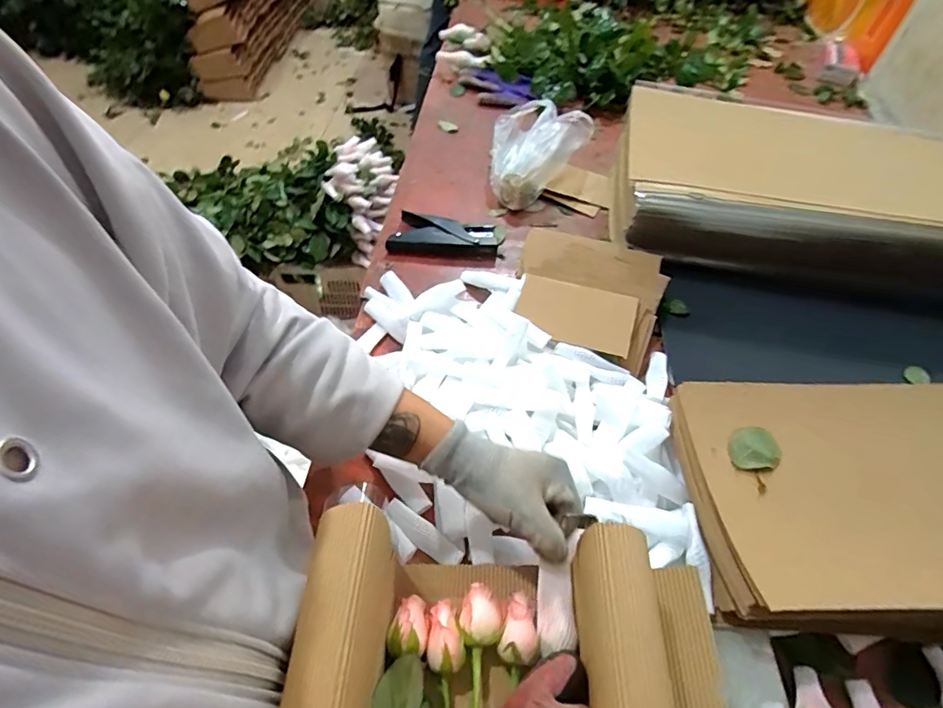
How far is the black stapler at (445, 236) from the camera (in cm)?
72.5
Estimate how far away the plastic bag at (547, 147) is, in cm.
81.4
